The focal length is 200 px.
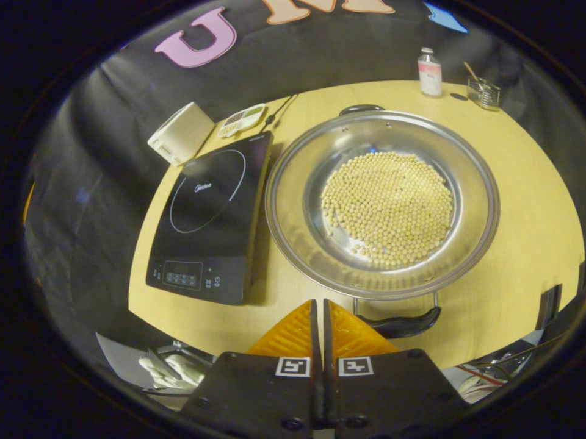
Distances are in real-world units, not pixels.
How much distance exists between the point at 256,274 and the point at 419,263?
22.1 cm

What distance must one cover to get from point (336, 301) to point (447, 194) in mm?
224

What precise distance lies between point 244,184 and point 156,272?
0.825 ft

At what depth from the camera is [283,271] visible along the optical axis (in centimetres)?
26.1

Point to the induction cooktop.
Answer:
(212,214)

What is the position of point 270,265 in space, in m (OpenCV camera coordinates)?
(-0.034, 0.074, 0.273)

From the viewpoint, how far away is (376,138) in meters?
0.268

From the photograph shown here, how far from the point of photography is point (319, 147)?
280 millimetres

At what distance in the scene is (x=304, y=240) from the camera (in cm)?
23.3

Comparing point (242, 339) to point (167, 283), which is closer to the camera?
point (242, 339)

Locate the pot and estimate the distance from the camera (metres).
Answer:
(383, 202), 0.254 metres

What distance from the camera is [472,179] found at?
0.168m

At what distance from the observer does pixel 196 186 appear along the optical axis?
0.353 m

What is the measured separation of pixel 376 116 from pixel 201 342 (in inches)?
19.97

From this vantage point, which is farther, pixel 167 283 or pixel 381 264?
pixel 167 283

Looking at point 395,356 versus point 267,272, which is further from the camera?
point 267,272

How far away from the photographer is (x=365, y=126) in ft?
0.848

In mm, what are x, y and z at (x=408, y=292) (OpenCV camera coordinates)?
(105, 78, 147)

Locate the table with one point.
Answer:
(529, 202)

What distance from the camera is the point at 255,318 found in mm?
241
